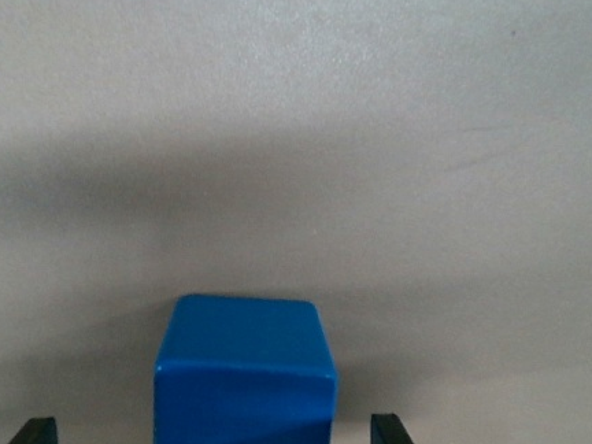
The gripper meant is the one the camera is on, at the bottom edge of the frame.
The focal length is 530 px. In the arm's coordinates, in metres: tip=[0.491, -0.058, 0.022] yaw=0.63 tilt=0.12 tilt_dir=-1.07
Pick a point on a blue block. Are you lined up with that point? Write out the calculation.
Blue block: pixel (244, 404)
Spot straight below the gripper: (215, 424)
Gap right in the picture ≈ 0.010 m
Gap up in the picture ≈ 0.017 m
Picture right, in the arm's axes = (cos(yaw), sin(yaw)) = (cos(0.63), sin(0.63)) = (0.808, 0.589)
Picture up, in the arm's axes = (-sin(yaw), cos(yaw)) = (-0.589, 0.808)
Move = gap right · picture right + gap up · picture up = 0.010 · (0.808, 0.589) + 0.017 · (-0.589, 0.808) = (-0.002, 0.020) m
Goal = tip + move = (0.491, -0.058) + (-0.002, 0.020) = (0.489, -0.038) m
Length of the move = √((-0.002)² + 0.020²) = 0.02010 m
Lined up (within 0.02 m)? 0.02010 ≥ 0.02, so no
